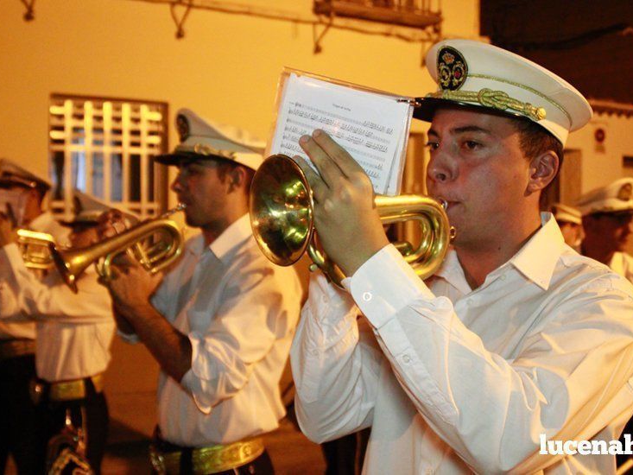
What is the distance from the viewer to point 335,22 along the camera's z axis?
8.36 meters

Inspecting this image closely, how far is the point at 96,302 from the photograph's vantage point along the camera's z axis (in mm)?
4842

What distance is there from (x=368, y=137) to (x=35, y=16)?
612cm

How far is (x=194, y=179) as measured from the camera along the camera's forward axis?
343 centimetres

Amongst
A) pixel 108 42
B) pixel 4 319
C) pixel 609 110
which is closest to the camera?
pixel 4 319

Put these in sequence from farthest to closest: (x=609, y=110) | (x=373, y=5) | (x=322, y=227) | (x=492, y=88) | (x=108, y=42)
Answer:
(x=609, y=110) > (x=373, y=5) > (x=108, y=42) > (x=492, y=88) > (x=322, y=227)

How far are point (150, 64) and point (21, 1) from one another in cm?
126

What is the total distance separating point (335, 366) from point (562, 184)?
9.15m

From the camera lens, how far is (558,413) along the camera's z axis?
146 centimetres

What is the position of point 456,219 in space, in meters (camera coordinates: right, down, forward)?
(0.35, -0.04, 1.90)

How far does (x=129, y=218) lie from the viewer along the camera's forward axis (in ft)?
14.8

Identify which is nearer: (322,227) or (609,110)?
(322,227)

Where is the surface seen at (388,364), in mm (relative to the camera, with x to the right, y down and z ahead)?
(198, 350, 2084)

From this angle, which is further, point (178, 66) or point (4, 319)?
point (178, 66)

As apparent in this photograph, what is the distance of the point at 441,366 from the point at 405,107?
1.74 ft

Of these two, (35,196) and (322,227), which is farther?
(35,196)

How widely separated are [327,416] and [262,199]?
0.61 meters

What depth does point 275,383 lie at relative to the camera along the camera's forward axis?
10.5 ft

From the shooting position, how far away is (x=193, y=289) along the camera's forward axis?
11.5 feet

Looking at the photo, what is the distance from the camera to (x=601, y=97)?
15.3 m

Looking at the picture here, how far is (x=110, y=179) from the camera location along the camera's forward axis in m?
7.39

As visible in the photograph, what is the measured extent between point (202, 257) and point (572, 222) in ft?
12.9

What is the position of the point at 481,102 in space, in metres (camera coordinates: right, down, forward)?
(0.40, -0.33, 1.84)
